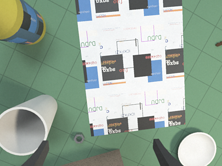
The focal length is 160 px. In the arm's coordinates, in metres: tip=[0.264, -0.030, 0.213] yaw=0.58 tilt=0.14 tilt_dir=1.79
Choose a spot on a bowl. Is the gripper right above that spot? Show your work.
Bowl: pixel (197, 149)
Going straight down, the gripper lands at: (95, 85)
Error right in the image ≈ 0.229 m
Error up in the image ≈ -0.151 m
Image right, in the arm's axes = (cos(yaw), sin(yaw)) = (cos(0.58), sin(0.58)) = (0.836, 0.548)
Image up, in the arm's axes = (-sin(yaw), cos(yaw)) = (-0.548, 0.836)
Move = error right * image right + error up * image up = 0.229 * (0.836, 0.548) + (-0.151) * (-0.548, 0.836) = (0.274, -0.001) m
Goal = tip + move = (0.264, -0.030) + (0.274, -0.001) = (0.538, -0.031) m
Length of the move = sqrt(0.274^2 + (-0.001)^2) = 0.274 m
Lined up (within 0.02 m)? 0.274 >= 0.02, so no
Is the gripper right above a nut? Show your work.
Nut: pixel (77, 140)
Going straight down, the gripper lands at: (95, 85)
Error right in the image ≈ -0.037 m
Error up in the image ≈ -0.115 m
Image right, in the arm's axes = (cos(yaw), sin(yaw)) = (cos(0.58), sin(0.58)) = (0.836, 0.548)
Image up, in the arm's axes = (-sin(yaw), cos(yaw)) = (-0.548, 0.836)
Move = error right * image right + error up * image up = -0.037 * (0.836, 0.548) + (-0.115) * (-0.548, 0.836) = (0.032, -0.116) m
Goal = tip + move = (0.264, -0.030) + (0.032, -0.116) = (0.296, -0.146) m
Length of the move = sqrt(0.032^2 + (-0.116)^2) = 0.120 m
Lined up (within 0.02 m)? 0.120 >= 0.02, so no
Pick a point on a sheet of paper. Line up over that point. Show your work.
Sheet of paper: pixel (132, 59)
Going straight down, the gripper lands at: (95, 85)
Error right in the image ≈ 0.076 m
Error up in the image ≈ 0.053 m
Image right, in the arm's axes = (cos(yaw), sin(yaw)) = (cos(0.58), sin(0.58)) = (0.836, 0.548)
Image up, in the arm's axes = (-sin(yaw), cos(yaw)) = (-0.548, 0.836)
Move = error right * image right + error up * image up = 0.076 * (0.836, 0.548) + 0.053 * (-0.548, 0.836) = (0.034, 0.086) m
Goal = tip + move = (0.264, -0.030) + (0.034, 0.086) = (0.298, 0.056) m
Length of the move = sqrt(0.034^2 + 0.086^2) = 0.092 m
Already lined up (within 0.02 m)? 0.092 >= 0.02, so no
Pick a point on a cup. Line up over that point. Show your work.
Cup: pixel (25, 125)
Going straight down, the gripper lands at: (95, 85)
Error right in the image ≈ -0.121 m
Error up in the image ≈ -0.059 m
Image right, in the arm's axes = (cos(yaw), sin(yaw)) = (cos(0.58), sin(0.58)) = (0.836, 0.548)
Image up, in the arm's axes = (-sin(yaw), cos(yaw)) = (-0.548, 0.836)
Move = error right * image right + error up * image up = -0.121 * (0.836, 0.548) + (-0.059) * (-0.548, 0.836) = (-0.069, -0.116) m
Goal = tip + move = (0.264, -0.030) + (-0.069, -0.116) = (0.195, -0.146) m
Length of the move = sqrt((-0.069)^2 + (-0.116)^2) = 0.135 m
Already lined up (within 0.02 m)? 0.135 >= 0.02, so no
